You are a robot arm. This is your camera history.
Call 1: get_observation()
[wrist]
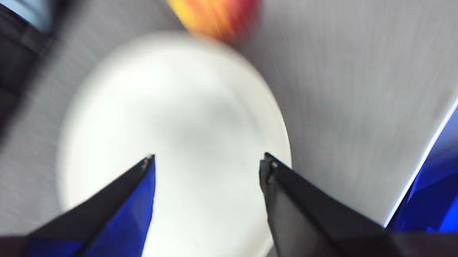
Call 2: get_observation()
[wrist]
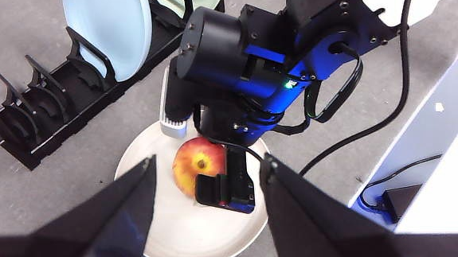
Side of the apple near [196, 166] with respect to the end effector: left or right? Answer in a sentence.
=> That's left.
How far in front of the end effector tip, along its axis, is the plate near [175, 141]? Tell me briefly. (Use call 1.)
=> Roughly 16.5 cm.
